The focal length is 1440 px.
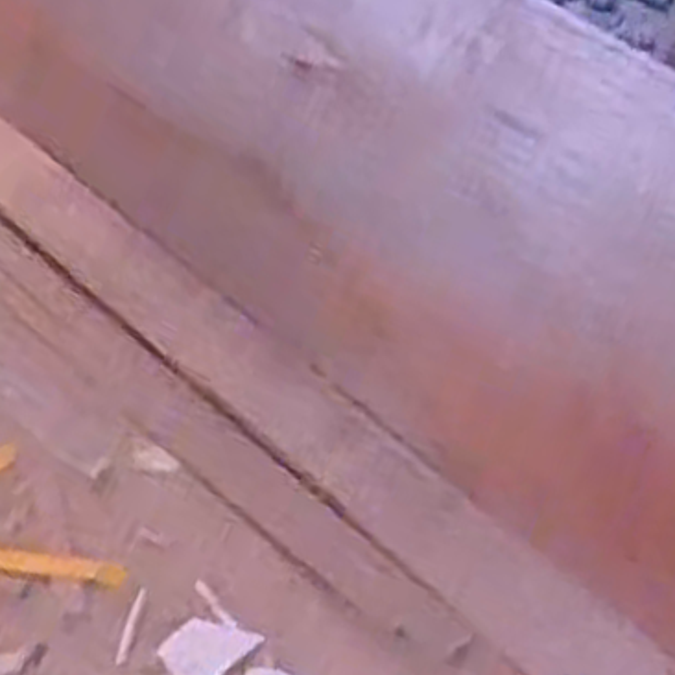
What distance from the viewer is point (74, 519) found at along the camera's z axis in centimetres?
167.8

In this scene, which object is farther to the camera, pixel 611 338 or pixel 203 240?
pixel 203 240

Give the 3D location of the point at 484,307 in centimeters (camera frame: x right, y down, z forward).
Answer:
(17.8, -3.7, 179.3)

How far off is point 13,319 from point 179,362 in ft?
0.775

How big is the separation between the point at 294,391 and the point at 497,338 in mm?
270

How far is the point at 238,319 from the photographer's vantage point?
192.7cm

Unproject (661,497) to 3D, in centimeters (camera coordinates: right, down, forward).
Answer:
(37.9, 18.9, 173.9)

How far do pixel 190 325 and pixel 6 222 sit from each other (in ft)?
1.157

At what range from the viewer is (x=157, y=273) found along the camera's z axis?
78.64 inches

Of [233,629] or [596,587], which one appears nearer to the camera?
[233,629]

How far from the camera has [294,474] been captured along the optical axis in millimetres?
1844

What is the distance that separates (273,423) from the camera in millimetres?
1866

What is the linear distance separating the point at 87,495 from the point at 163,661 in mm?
228

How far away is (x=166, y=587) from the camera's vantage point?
1.667 m

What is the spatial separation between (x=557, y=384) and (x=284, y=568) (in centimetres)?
40.6

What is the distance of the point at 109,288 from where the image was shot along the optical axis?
6.526ft

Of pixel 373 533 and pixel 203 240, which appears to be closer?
pixel 373 533

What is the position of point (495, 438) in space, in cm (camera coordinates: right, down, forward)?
(19.5, 12.6, 182.2)

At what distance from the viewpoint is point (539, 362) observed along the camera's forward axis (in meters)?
1.787

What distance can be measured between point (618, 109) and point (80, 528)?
803 millimetres

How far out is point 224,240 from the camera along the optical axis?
1952 millimetres
